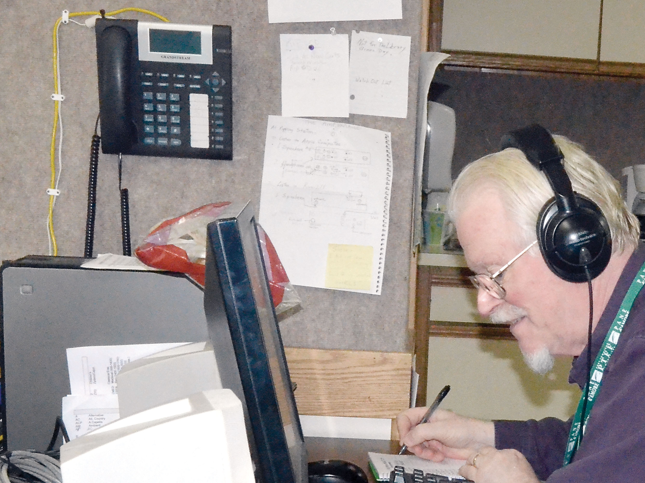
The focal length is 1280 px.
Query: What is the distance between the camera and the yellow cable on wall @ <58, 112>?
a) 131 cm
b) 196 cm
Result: b
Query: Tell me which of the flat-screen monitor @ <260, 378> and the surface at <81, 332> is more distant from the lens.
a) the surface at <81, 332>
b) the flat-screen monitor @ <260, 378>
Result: a
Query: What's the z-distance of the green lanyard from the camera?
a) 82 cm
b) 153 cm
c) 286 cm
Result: b
